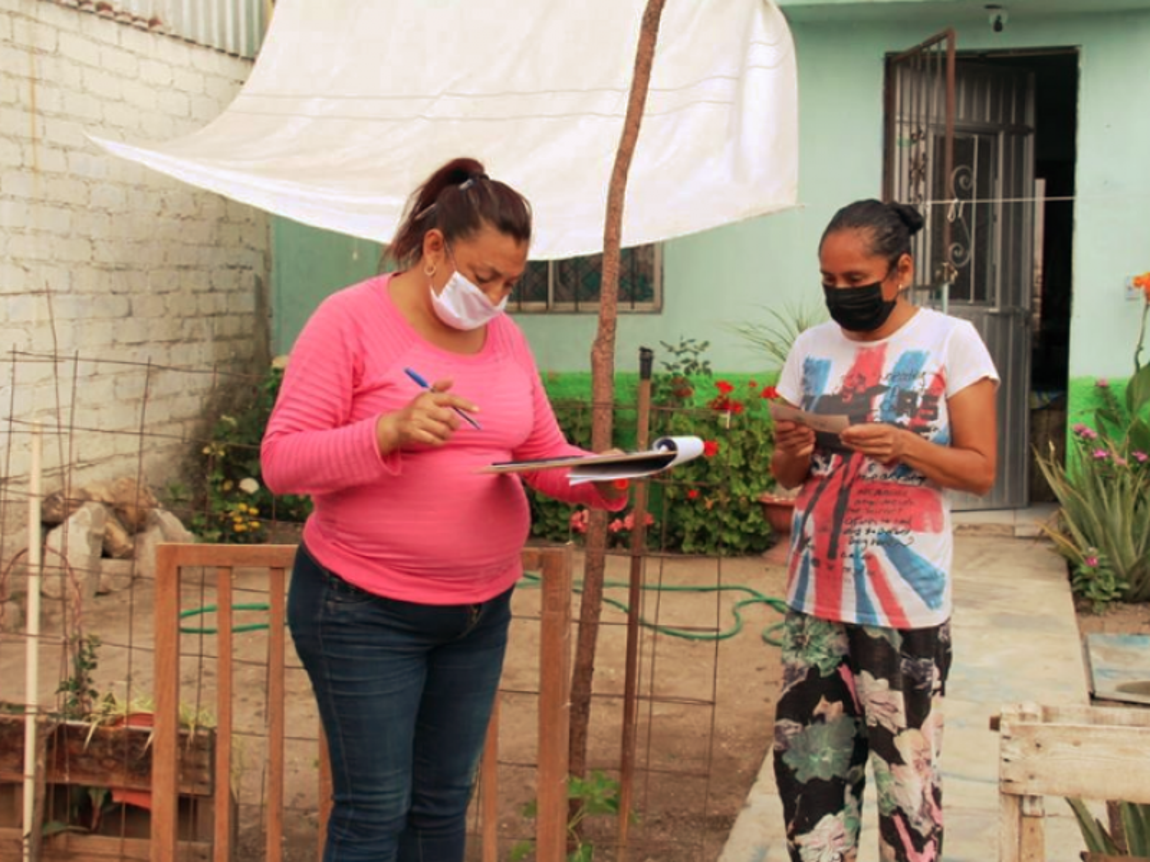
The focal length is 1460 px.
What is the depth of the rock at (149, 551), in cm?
796.1
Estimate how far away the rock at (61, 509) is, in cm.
769.5
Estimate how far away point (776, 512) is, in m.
8.461
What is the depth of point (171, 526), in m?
8.426
